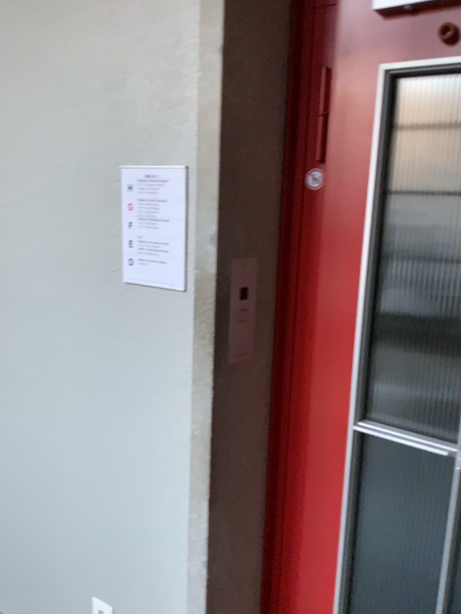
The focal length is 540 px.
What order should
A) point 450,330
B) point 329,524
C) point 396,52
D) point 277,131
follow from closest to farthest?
point 396,52
point 277,131
point 329,524
point 450,330

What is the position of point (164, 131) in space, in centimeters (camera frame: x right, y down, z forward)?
(-16, -43, 132)

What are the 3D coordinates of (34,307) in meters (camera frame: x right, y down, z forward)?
(-0.62, 0.00, 1.72)

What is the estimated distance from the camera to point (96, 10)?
1393 mm

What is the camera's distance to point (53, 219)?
5.29ft

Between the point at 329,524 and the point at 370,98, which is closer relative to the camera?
the point at 370,98

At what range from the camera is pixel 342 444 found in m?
1.45

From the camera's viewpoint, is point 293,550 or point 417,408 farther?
point 417,408

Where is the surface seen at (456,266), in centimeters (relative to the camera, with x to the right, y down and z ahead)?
(147, -27, 354)

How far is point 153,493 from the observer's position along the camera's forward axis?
1.53 m

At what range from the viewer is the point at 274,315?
146cm

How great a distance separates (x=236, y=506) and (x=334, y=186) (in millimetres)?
876

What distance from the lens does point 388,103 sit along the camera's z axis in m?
1.29

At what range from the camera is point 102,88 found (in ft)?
4.66

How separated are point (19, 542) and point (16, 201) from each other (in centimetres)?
121

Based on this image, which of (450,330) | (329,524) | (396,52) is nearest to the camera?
(396,52)

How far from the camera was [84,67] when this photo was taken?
1446 millimetres

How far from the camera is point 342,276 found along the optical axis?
138cm

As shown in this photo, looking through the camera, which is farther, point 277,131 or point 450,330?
point 450,330

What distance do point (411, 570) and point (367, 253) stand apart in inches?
138

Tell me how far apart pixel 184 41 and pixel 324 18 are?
35cm

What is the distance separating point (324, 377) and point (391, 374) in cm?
250

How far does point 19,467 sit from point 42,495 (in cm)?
14
